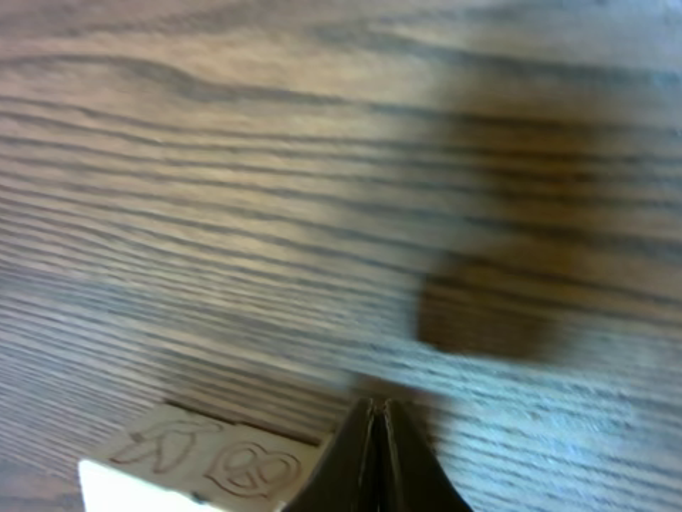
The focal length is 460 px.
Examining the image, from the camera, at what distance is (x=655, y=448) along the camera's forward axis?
0.309 feet

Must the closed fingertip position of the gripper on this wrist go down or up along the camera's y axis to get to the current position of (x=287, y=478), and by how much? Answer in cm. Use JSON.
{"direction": "down", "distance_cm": 2.3}

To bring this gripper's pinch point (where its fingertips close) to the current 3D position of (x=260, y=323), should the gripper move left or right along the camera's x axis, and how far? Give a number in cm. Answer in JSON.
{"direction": "left", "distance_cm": 2.9}

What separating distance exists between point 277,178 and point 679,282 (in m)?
0.091

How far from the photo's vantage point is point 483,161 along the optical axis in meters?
0.094

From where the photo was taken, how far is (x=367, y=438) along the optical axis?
0.248 feet

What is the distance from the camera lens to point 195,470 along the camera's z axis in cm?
12.4

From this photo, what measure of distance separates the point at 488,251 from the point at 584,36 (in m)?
0.045

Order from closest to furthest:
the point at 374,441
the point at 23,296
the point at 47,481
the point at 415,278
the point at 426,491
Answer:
1. the point at 426,491
2. the point at 374,441
3. the point at 415,278
4. the point at 23,296
5. the point at 47,481

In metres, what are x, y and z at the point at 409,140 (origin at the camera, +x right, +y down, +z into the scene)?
(0.015, -0.025, 0.100)

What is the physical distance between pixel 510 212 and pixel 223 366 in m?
0.093

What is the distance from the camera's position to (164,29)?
118 millimetres

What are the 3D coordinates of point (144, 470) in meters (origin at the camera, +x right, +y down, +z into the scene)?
(-0.052, 0.056, 0.125)

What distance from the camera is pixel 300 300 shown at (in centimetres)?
12.2

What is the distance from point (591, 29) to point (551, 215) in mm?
35

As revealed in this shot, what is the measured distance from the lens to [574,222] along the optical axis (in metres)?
0.090

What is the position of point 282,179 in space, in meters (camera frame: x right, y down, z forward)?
(-0.014, -0.019, 0.116)

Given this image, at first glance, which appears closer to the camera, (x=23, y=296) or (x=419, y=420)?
(x=419, y=420)

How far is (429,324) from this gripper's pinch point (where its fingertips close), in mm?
27

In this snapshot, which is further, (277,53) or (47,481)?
(47,481)

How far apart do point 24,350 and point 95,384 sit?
3.5 centimetres

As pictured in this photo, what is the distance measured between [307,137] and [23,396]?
16.0 cm

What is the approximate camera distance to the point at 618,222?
8.7cm

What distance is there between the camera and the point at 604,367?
0.310 feet

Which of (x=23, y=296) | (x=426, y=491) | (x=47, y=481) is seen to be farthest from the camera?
(x=47, y=481)

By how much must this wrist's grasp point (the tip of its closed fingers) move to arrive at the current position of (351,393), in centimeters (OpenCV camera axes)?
(-0.4, 0.2, 2.9)

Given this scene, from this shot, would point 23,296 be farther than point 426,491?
Yes
